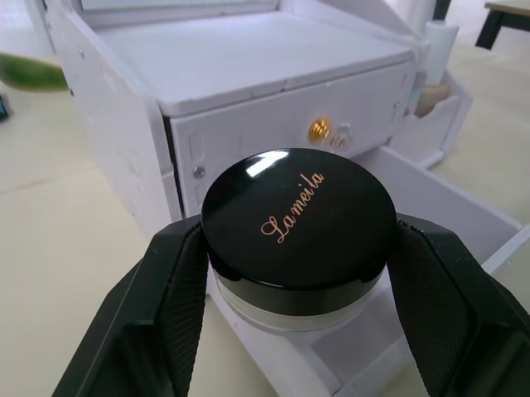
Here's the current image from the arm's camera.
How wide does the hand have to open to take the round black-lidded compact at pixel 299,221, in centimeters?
4.8
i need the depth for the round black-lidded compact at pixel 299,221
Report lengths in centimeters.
8.1
